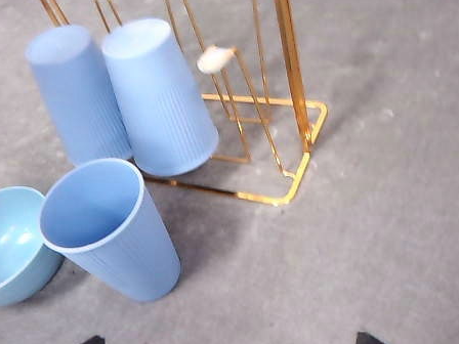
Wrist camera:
Q1. Bucketing x into two bins where bin 0 is the left half, which does the placed cup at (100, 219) fall in, column 1 or column 0?
A1. Column 0

Q2. Say the placed cup is blown leftward. Does it drift toward the edge or the middle of the image?
A2. The edge

